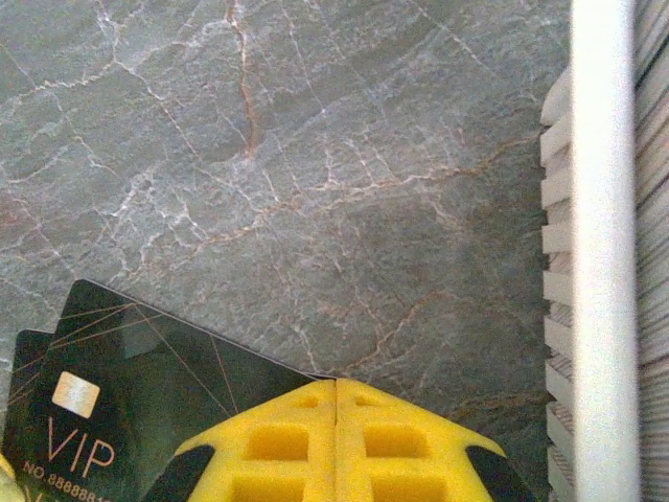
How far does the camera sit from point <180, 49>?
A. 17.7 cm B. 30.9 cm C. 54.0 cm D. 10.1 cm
D.

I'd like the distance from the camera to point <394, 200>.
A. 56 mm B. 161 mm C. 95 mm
C.

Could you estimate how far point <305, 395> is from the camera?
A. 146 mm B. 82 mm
B.

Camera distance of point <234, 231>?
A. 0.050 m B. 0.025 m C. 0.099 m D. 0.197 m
C.

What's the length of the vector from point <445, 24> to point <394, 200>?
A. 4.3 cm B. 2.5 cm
A.

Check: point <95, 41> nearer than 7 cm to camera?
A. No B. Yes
A.

